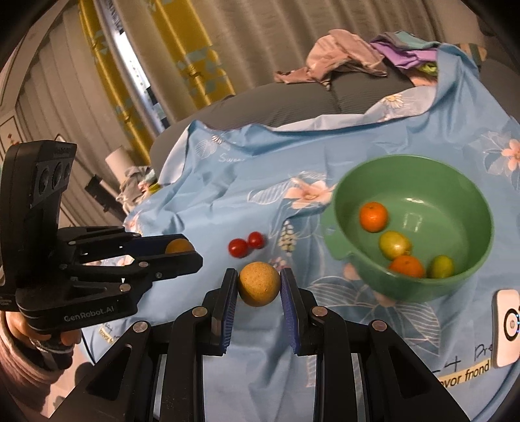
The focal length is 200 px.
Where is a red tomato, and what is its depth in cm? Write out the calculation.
Location: (237, 248)
Opposite edges: (227, 248), (248, 248)
Apparent size = 248 - 227 = 21 px
Real size ≈ 3.1 cm
Distance from the camera = focal length * real size / apparent size = 200 * 3.1 / 21 = 29.5 cm
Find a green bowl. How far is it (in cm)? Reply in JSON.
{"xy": [416, 180], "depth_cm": 22.1}
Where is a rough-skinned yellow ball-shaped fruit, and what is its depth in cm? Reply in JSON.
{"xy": [259, 280], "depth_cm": 10.5}
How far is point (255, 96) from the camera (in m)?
0.572
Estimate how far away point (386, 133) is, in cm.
35.9
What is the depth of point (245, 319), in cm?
20.7
